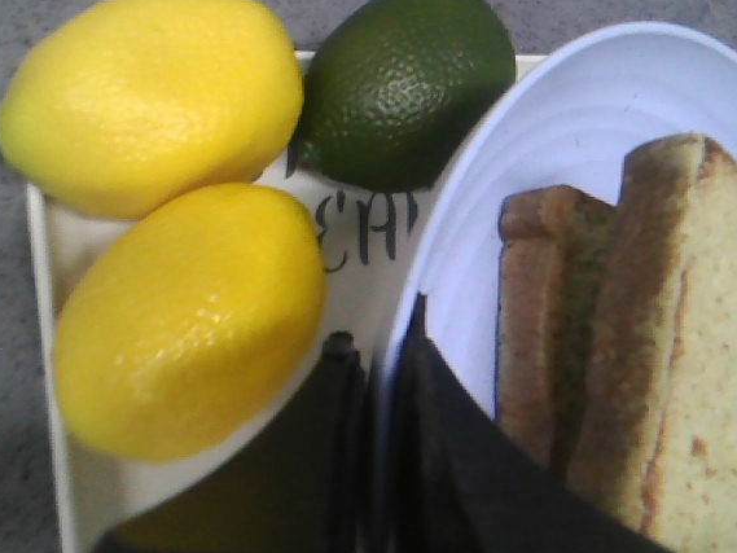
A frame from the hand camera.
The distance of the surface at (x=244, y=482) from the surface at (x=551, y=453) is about one hundred eleven millimetres.
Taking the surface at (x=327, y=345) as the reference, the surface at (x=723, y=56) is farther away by fifty-five millimetres.
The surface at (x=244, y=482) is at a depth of seventy-two millimetres.
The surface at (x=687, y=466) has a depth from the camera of one hundred thirty-seven millimetres.
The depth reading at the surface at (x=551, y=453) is one hundred sixty-three millimetres.
